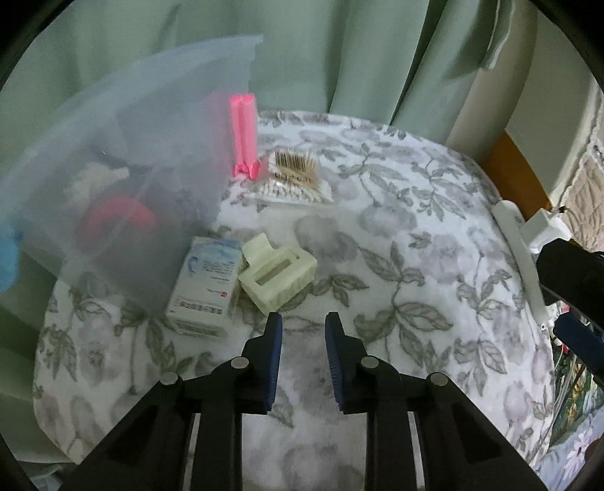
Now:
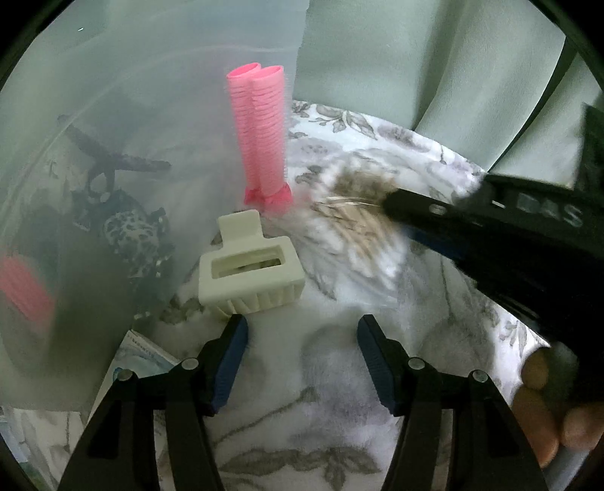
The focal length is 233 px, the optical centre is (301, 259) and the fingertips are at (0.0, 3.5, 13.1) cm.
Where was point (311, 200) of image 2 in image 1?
[272, 169]
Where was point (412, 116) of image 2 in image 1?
[325, 103]
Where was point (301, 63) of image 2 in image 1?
[249, 85]
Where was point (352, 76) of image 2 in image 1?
[278, 85]
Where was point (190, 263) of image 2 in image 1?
[215, 209]
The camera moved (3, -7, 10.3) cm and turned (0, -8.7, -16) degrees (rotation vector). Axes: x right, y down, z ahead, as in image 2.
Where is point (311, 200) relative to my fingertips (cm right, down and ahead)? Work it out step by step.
Same point in image 1: (272, 169)
Lens distortion: too large to triangulate
Estimated depth ≈ 17.5 cm
Right of the camera = (x − centre x) × depth ÷ focal length = (311 − 301) × 17.5 ÷ 233 = 0.8 cm
Down from the camera = (y − centre y) × depth ÷ focal length = (200 − 259) × 17.5 ÷ 233 = -4.4 cm
From the fingertips = (right, down, depth) − fingertips = (0.8, -4.4, 17.5) − (0.0, 3.5, 13.1) = (0.8, -7.9, 4.4) cm
If I closed now, would that point be between the fingertips? no
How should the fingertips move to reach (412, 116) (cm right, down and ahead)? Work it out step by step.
Same point in image 1: (325, 103)
Lens distortion: too large to triangulate
Estimated depth ≈ 21.5 cm
Right of the camera ≈ 13.2 cm
Down from the camera ≈ -16.8 cm
From the fingertips = (right, down, depth) − fingertips = (13.2, -16.8, 21.5) − (0.0, 3.5, 13.1) = (13.2, -20.3, 8.4) cm
If I closed now, would that point be between the fingertips? no
